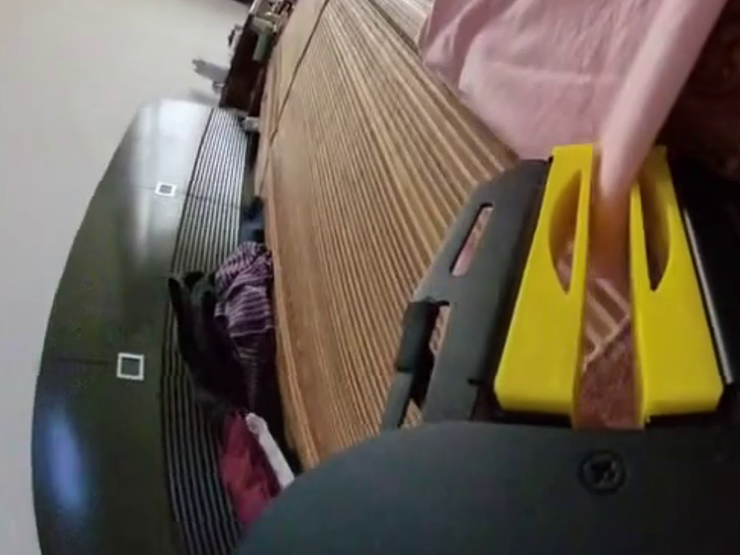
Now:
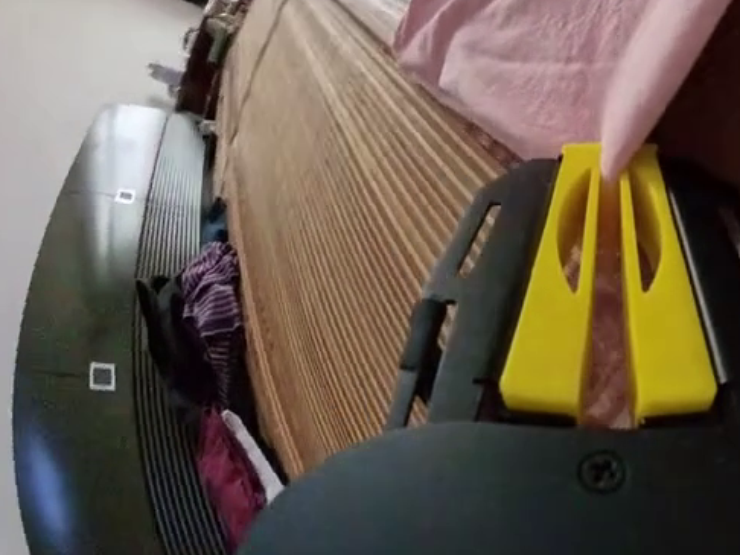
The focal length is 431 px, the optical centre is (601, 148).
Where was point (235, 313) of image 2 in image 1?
[266, 316]
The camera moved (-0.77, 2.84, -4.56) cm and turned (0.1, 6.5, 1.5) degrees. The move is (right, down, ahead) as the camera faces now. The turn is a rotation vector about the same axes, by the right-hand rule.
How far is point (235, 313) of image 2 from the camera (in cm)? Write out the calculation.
Same point in image 1: (266, 316)
Lens distortion: too large to triangulate
Estimated depth ≈ 67.5 cm
